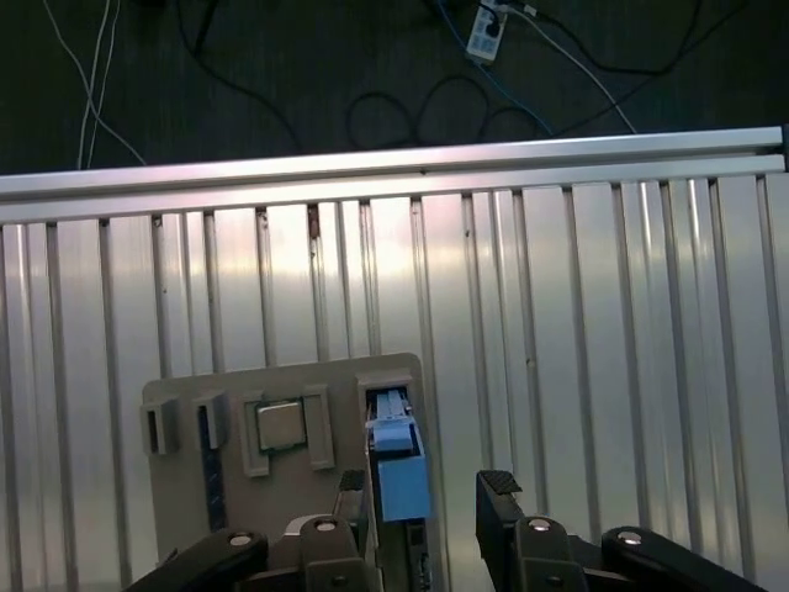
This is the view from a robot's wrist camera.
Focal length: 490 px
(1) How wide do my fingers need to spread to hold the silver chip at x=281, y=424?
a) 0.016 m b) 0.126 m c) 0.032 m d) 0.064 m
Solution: c)
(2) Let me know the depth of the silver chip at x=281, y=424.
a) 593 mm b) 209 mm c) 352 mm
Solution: c)
